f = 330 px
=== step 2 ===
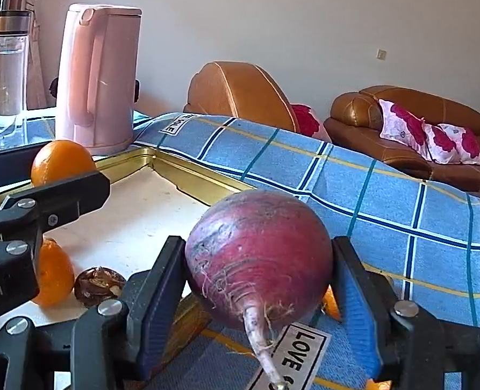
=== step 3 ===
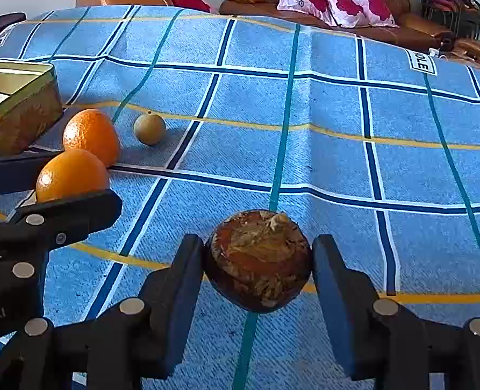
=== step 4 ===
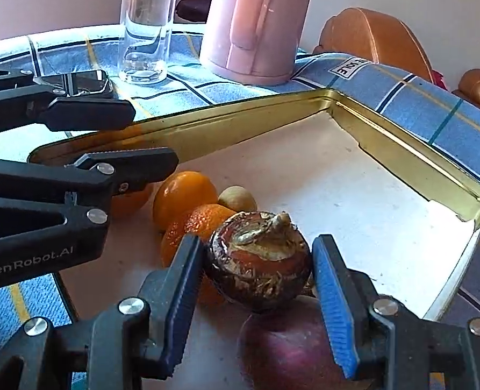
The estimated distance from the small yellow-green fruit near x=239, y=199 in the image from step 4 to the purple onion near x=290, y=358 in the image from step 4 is 0.11 m.
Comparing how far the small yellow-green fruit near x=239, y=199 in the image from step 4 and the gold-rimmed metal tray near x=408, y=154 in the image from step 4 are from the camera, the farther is the gold-rimmed metal tray.
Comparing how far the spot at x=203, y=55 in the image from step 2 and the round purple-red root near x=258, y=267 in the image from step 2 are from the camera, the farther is the spot at x=203, y=55 in the image from step 2.
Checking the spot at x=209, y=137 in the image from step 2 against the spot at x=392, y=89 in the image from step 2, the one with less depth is the spot at x=209, y=137 in the image from step 2.
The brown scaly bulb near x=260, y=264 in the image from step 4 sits 0.11 m from the camera.
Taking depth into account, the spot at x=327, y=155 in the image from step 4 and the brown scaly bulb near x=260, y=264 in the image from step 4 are 0.20 m apart.
